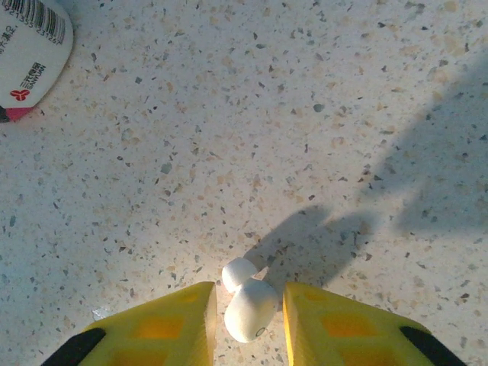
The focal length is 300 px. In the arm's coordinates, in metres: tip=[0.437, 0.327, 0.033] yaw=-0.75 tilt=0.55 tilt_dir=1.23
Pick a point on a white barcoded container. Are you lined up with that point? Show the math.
White barcoded container: at (30, 39)
Going straight down, the gripper lands at: (254, 290)
Error right in the image ≈ -0.084 m
Error up in the image ≈ 0.092 m
Image right, in the arm's axes = (cos(yaw), sin(yaw)) = (cos(-0.75), sin(-0.75)) = (0.732, -0.682)
Image up, in the arm's axes = (-sin(yaw), cos(yaw)) = (0.682, 0.732)
Move = error right · image right + error up · image up = -0.084 · (0.732, -0.682) + 0.092 · (0.682, 0.732) = (0.001, 0.125) m
Target = tip + move = (0.437, 0.327) + (0.001, 0.125) = (0.438, 0.452) m
Distance to move = √(0.001² + 0.125²) = 0.125 m
Lined up (within 0.02 m)? 0.125 ≥ 0.02, so no
